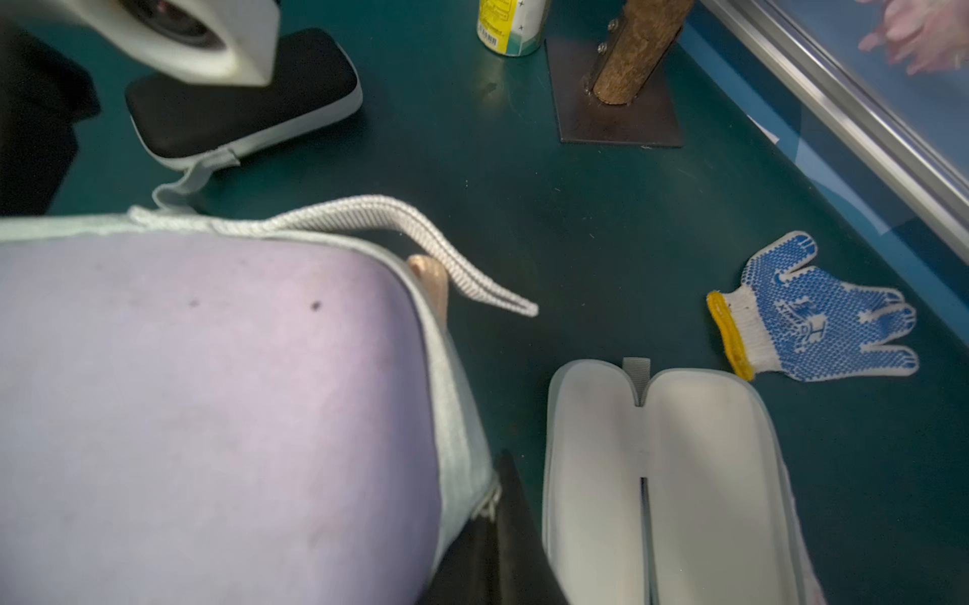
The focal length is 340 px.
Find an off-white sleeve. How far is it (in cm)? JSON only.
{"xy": [706, 472], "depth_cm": 23.9}
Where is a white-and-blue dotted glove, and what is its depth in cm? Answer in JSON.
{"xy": [817, 324], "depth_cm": 31.6}
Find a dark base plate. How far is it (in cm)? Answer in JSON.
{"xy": [620, 119], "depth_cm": 38.7}
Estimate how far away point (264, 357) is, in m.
0.06
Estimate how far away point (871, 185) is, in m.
0.35
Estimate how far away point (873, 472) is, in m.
0.29
